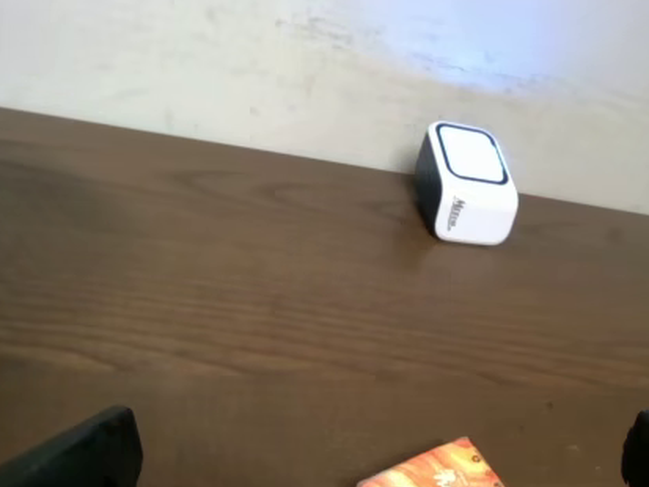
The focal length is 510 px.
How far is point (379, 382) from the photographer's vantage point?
13.11 inches

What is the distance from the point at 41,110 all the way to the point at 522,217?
539mm

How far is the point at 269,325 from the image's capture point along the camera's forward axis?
0.359 m

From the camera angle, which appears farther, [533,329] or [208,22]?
[208,22]

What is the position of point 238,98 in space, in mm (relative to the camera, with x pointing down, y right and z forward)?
(-155, -91, 562)

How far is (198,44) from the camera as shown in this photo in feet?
1.745

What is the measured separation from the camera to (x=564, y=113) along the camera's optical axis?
60.1 centimetres

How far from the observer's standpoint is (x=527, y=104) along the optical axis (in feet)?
1.939

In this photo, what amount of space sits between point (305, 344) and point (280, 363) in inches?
0.99

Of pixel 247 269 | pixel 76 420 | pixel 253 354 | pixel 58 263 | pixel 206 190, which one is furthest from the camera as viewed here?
pixel 206 190

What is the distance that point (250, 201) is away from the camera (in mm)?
495

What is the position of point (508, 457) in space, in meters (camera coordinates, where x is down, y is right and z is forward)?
(0.133, 0.114, 0.302)

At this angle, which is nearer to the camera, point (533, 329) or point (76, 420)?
point (76, 420)

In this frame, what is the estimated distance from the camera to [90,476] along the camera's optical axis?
8.4 cm

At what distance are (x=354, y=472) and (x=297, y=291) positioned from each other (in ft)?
0.507

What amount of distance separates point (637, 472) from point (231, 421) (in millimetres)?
238

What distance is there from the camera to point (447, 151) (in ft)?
1.680

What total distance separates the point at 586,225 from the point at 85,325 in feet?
1.888

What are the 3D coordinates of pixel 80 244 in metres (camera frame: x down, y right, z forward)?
(0.001, -0.175, 0.389)

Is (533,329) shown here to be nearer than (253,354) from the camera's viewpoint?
No

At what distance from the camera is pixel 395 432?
30.2cm

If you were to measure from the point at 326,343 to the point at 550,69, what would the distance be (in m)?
0.434

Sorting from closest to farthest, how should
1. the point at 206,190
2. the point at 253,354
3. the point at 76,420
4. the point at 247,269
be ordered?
the point at 76,420, the point at 253,354, the point at 247,269, the point at 206,190
